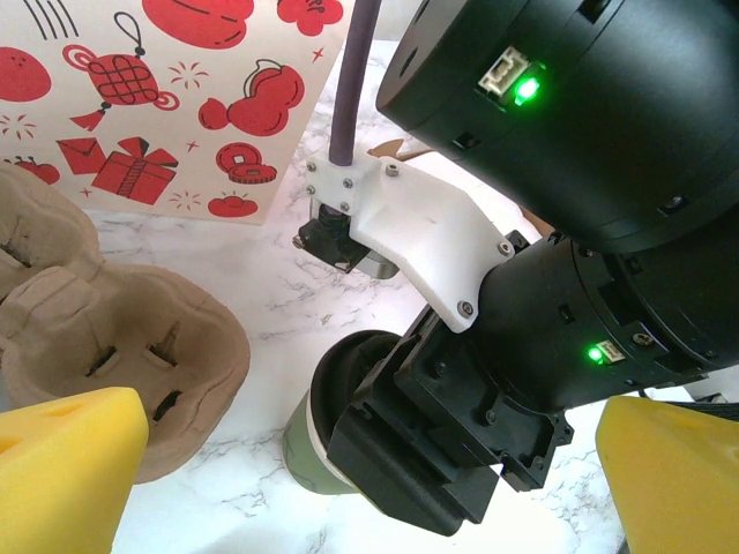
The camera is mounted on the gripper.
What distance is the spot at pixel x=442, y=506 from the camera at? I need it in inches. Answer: About 6.3 in.
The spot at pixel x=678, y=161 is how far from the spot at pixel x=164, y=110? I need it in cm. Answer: Close to 30.6 cm.
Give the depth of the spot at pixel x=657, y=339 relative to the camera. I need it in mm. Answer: 113 mm or so.
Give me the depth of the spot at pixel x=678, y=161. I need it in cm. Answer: Estimated at 7.5 cm.
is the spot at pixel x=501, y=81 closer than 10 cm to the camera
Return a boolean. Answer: True
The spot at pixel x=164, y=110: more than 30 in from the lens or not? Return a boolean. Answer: False
